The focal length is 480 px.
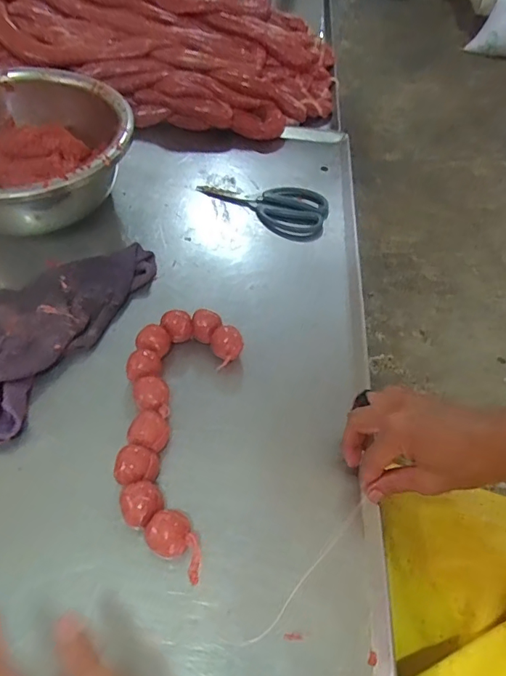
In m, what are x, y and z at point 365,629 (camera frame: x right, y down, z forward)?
(0.089, 0.230, 0.378)

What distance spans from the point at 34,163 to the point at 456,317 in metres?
1.473

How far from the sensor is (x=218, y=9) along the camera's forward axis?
2.609 feet

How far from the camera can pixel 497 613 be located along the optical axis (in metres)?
0.388

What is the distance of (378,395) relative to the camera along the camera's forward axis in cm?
43.1

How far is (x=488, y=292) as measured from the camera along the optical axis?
1803mm

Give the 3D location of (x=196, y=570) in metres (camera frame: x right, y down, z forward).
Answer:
(-0.046, 0.190, 0.393)

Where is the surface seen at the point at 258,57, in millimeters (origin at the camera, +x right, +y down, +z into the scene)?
(9, -483, 816)

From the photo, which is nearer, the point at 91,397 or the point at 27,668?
the point at 27,668

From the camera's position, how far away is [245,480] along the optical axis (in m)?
0.457

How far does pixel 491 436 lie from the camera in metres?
0.360

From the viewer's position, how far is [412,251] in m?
2.045

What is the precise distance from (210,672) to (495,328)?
161.1 cm

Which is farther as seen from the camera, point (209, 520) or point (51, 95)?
point (51, 95)

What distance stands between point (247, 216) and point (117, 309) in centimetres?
23.6

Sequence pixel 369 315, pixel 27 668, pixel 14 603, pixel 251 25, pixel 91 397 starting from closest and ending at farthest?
1. pixel 27 668
2. pixel 14 603
3. pixel 91 397
4. pixel 251 25
5. pixel 369 315

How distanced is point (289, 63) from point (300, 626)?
2.792 feet

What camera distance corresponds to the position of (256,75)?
771mm

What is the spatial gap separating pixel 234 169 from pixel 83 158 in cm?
22.3

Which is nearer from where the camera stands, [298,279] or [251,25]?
[298,279]

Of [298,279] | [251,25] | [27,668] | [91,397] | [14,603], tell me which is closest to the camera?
[27,668]

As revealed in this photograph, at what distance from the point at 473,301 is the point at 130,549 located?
1.669m

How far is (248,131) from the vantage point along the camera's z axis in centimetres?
77.7
